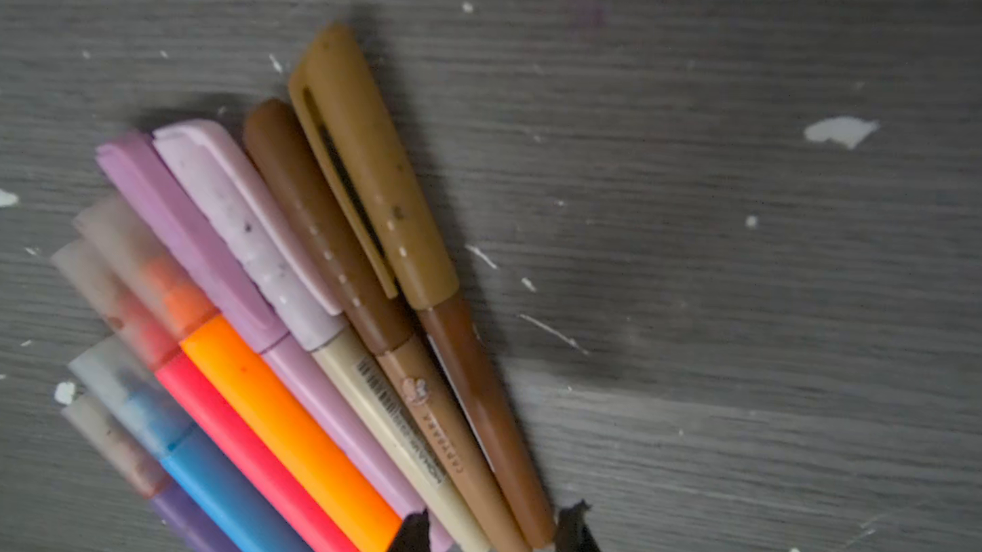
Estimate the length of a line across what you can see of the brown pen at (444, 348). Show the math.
Real span: about 13.4 cm
Edges: (312, 43), (529, 543)
Span in the image = sqrt((529 - 312)^2 + (543 - 43)^2) = 545 px
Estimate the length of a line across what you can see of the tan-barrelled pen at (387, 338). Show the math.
Real span: about 1.2 cm
Edges: (368, 349), (412, 324)
Span in the image = sqrt((412 - 368)^2 + (349 - 324)^2) = 51 px
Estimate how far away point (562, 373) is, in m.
0.122
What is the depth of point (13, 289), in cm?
13.8
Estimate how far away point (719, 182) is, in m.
0.099
